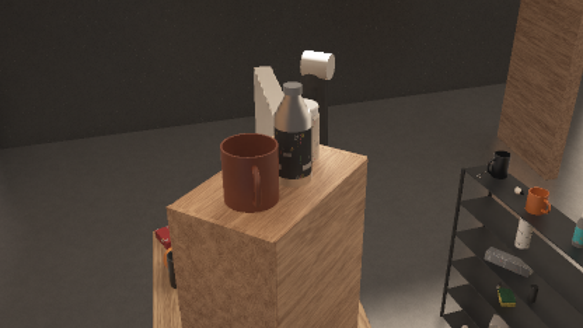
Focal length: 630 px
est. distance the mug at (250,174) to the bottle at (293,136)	108 mm
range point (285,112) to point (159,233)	1117 mm
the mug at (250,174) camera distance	963 mm
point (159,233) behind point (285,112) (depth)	994 mm
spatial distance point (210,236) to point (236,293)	106 mm
